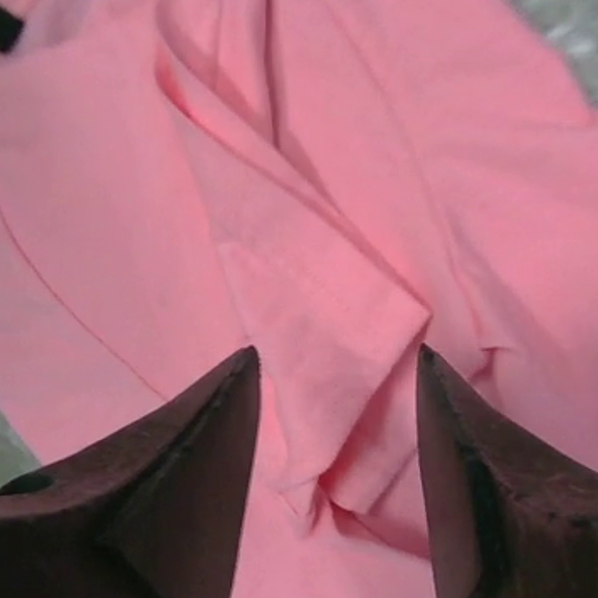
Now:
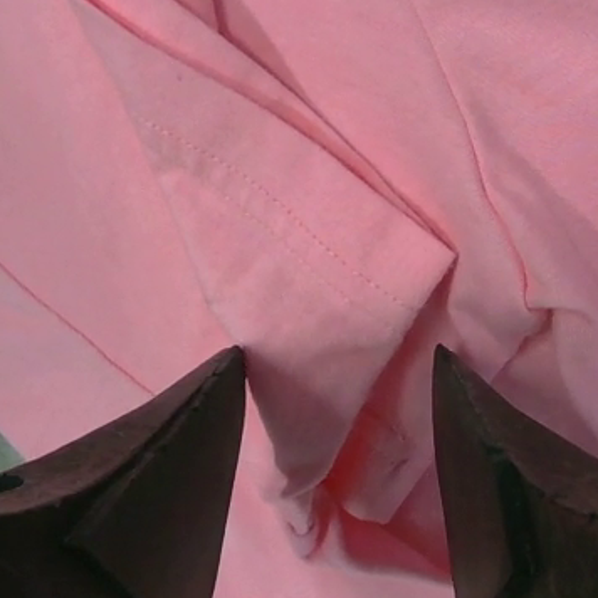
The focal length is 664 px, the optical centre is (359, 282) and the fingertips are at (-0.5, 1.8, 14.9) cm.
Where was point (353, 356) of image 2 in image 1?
[353, 381]
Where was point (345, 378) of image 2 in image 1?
[345, 398]
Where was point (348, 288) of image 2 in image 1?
[353, 332]
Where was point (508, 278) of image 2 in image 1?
[467, 328]
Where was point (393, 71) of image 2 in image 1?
[396, 189]
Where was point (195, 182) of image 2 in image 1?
[246, 251]
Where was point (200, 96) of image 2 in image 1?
[262, 193]
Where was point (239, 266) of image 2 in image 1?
[273, 312]
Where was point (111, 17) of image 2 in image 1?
[208, 134]
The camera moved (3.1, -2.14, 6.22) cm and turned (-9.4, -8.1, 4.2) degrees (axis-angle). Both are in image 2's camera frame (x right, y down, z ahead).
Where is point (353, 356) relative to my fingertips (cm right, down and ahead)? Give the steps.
Same point in image 1: (353, 381)
Lens distortion: small
With the camera's turn undone = (353, 381) rotated by (9.4, 8.1, -4.2) degrees = (450, 268)
Parallax in x = 450 - 353 = 97 px
Pixels from centre = 450 - 359 = 91 px
Depth = (focal length · move right - pixels from centre · move ahead) / parallax = (664 · 3.1 - 91 · 6.22) / 97 = (2058.4 - 566.02) / 97 = 1492.38 / 97 = 15.4 cm
Right of the camera = (x - centre x) · depth / focal length = (353 - 359) · 15.4 / 664 = -0.1 cm
Down from the camera = (y - centre y) · depth / focal length = (356 - 282) · 15.4 / 664 = 1.7 cm
Offset = (right, down, depth) - fingertips = (-0.1, 1.7, 15.4) - (-0.5, 1.8, 14.9) = (0.4, -0.1, 0.5) cm
Would closing now pinch that exact spot? yes
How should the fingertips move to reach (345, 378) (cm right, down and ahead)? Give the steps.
Same point in image 1: (345, 398)
Lens distortion: small
With the camera's turn undone = (345, 398) rotated by (9.4, 8.1, -4.2) degrees = (443, 286)
Parallax in x = 443 - 345 = 98 px
Pixels from centre = 443 - 359 = 84 px
Depth = (focal length · move right - pixels from centre · move ahead) / parallax = (664 · 3.1 - 84 · 6.22) / 98 = (2058.4 - 522.48) / 98 = 1535.92 / 98 = 15.7 cm
Right of the camera = (x - centre x) · depth / focal length = (345 - 359) · 15.7 / 664 = -0.3 cm
Down from the camera = (y - centre y) · depth / focal length = (378 - 282) · 15.7 / 664 = 2.3 cm
Offset = (right, down, depth) - fingertips = (-0.3, 2.3, 15.7) - (-0.5, 1.8, 14.9) = (0.2, 0.5, 0.8) cm
Would closing now pinch that exact spot? yes
